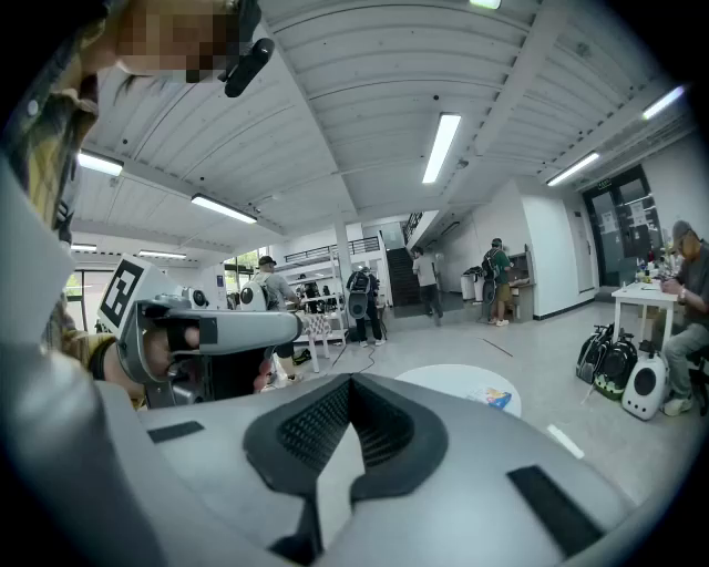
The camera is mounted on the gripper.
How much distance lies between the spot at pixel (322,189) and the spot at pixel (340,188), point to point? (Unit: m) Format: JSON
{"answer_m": 0.35}
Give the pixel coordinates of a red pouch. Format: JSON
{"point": null}
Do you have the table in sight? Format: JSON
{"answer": true}
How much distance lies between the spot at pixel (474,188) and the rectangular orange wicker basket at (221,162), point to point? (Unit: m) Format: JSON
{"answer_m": null}
